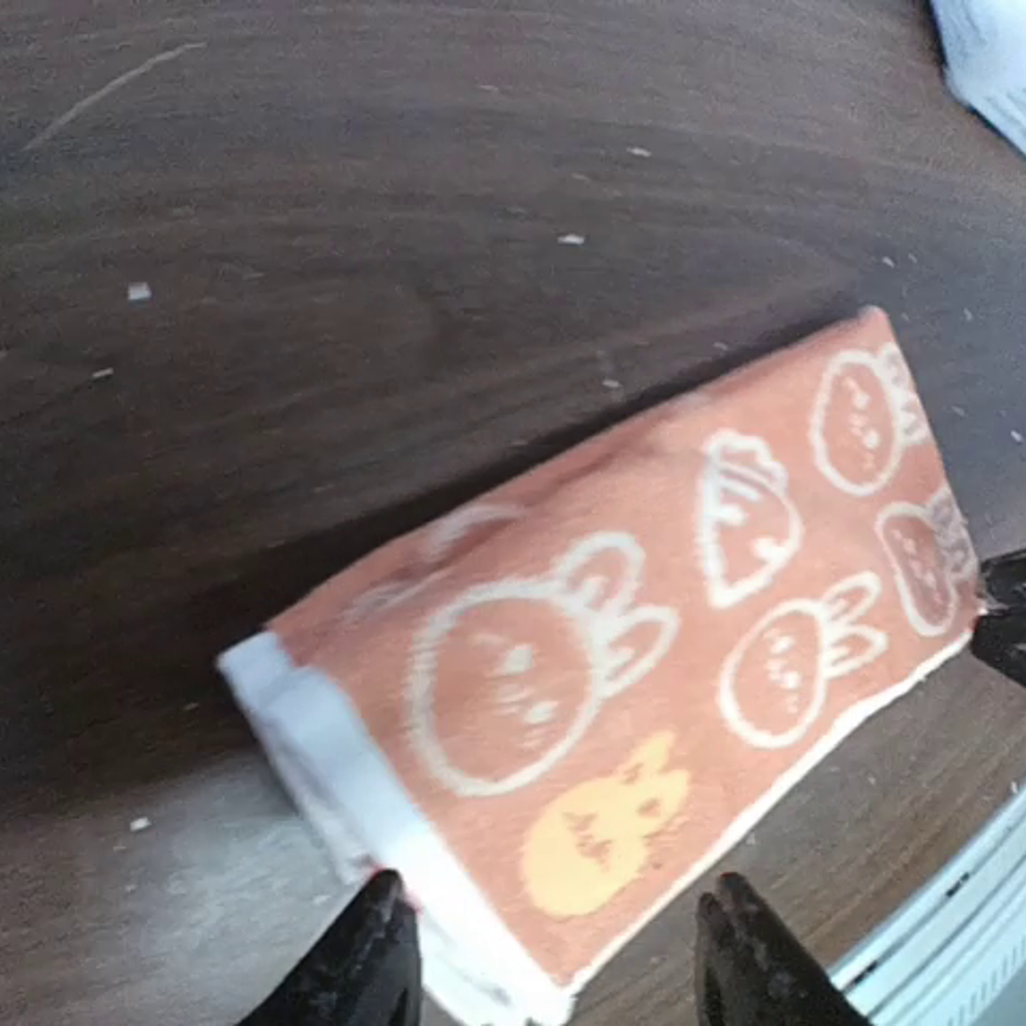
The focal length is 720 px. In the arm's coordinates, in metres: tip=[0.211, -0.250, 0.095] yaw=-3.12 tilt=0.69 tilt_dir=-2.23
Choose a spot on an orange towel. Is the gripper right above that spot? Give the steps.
Orange towel: pixel (554, 695)
Spot straight below the gripper: (432, 806)
Gap right in the picture ≈ 0.028 m
Gap up in the picture ≈ 0.023 m
Picture right, in the arm's axes = (cos(yaw), sin(yaw)) = (cos(-3.12), sin(-3.12)) = (-1.000, -0.022)
Picture up, in the arm's axes = (-sin(yaw), cos(yaw)) = (0.022, -1.000)
Move = gap right * picture right + gap up * picture up = 0.028 * (-1.000, -0.022) + 0.023 * (0.022, -1.000) = (-0.027, -0.024) m
New position = tip + move = (0.211, -0.250) + (-0.027, -0.024) = (0.184, -0.274) m
Distance to move = sqrt((-0.027)^2 + (-0.024)^2) = 0.036 m
Lined up (within 0.02 m)? 0.036 >= 0.02, so no
